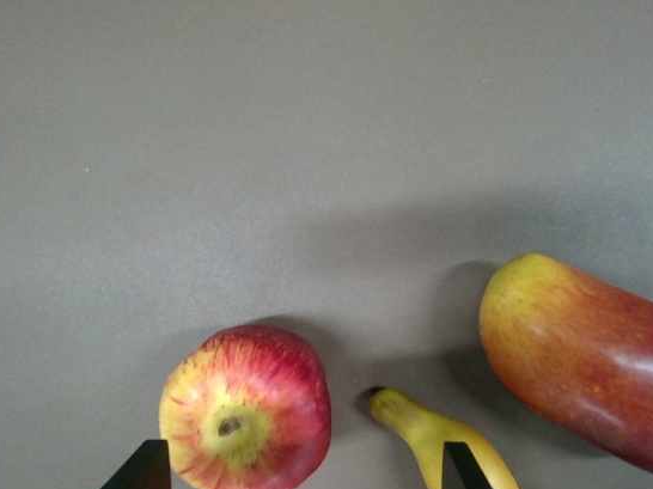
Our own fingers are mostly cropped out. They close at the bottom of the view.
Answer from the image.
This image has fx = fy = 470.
| fingertip-to-banana at pixel (425, 429) distance (centimeters) | 7.1 |
| the apple at pixel (244, 409) relative offset (hand frame) (centimeters) | 2.3 to the left, 1.8 up, 1.0 forward |
